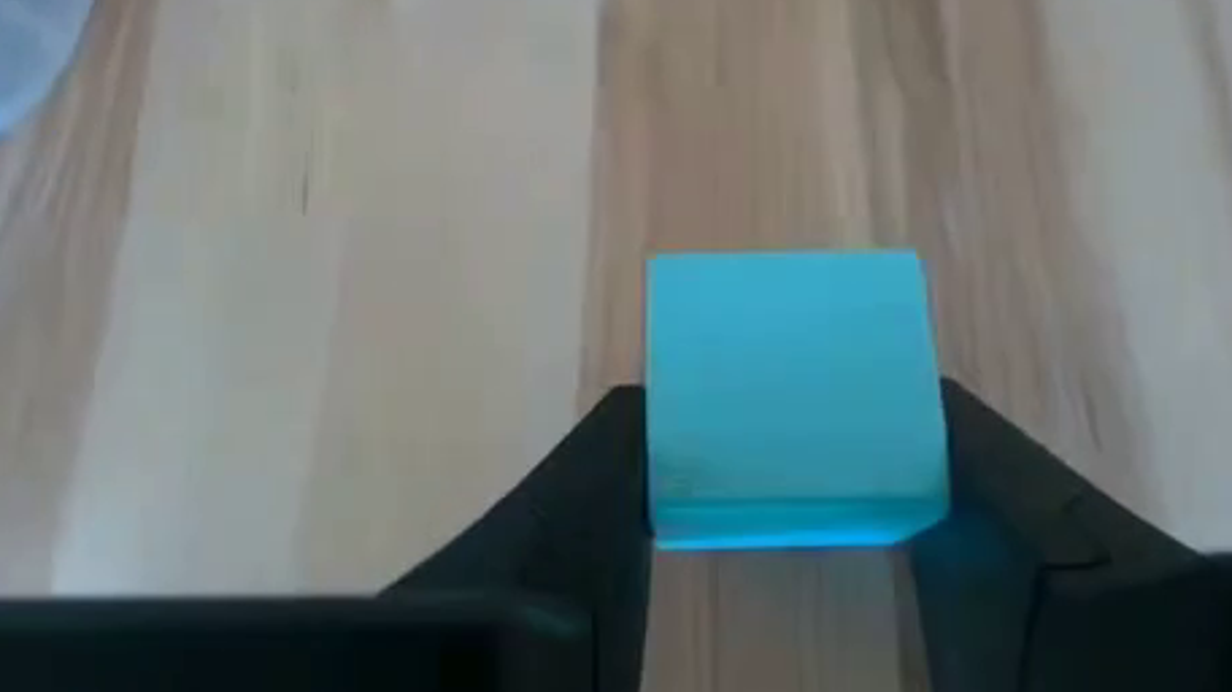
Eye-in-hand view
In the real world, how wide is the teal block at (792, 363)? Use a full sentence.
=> A grasp on the teal block at (792, 363) requires a jaw opening of about 3 centimetres.
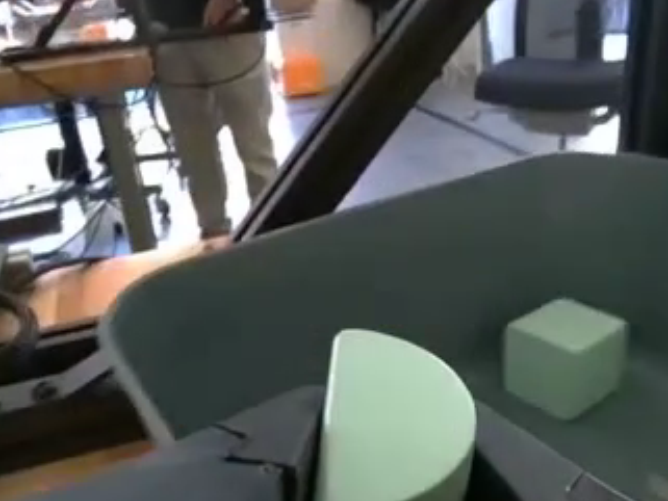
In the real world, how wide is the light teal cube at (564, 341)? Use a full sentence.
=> A grasp on the light teal cube at (564, 341) requires a jaw opening of about 4 centimetres.
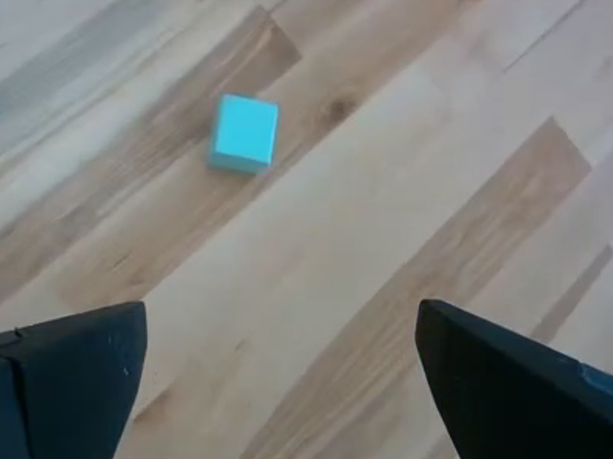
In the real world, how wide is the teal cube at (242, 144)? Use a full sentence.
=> A grasp on the teal cube at (242, 144) requires a jaw opening of about 3 centimetres.
